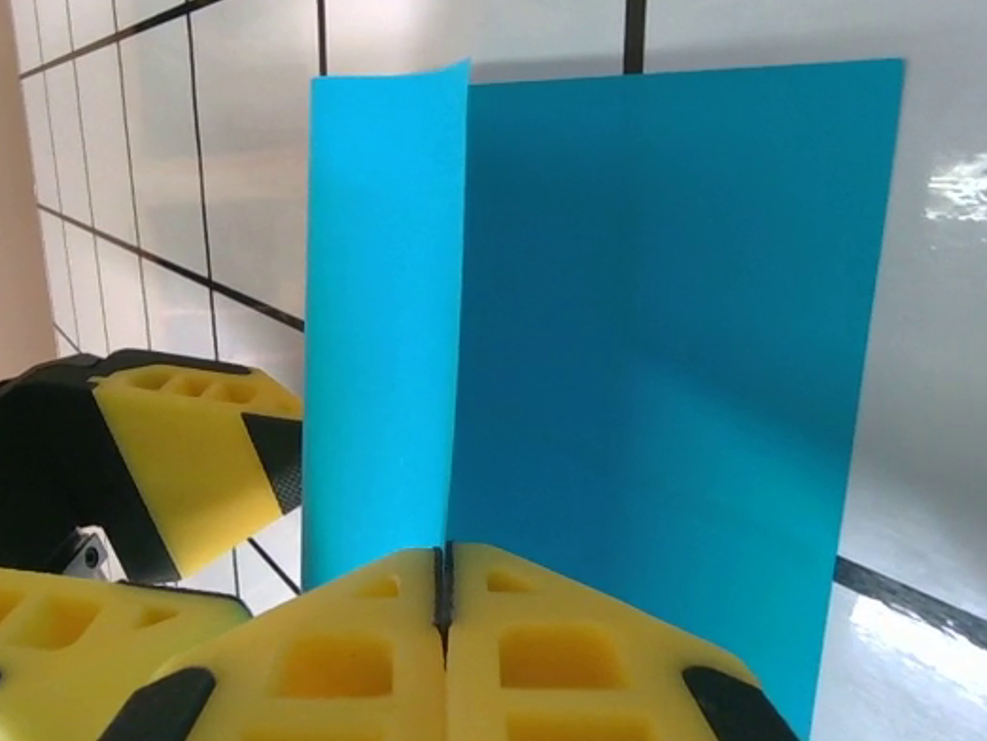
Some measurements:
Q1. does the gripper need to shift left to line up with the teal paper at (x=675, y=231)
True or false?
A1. False.

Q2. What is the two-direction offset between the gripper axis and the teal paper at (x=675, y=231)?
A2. Right: 3.5 centimeters / up: 3.4 centimeters.

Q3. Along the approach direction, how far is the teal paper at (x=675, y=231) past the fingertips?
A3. 3.8 centimeters.

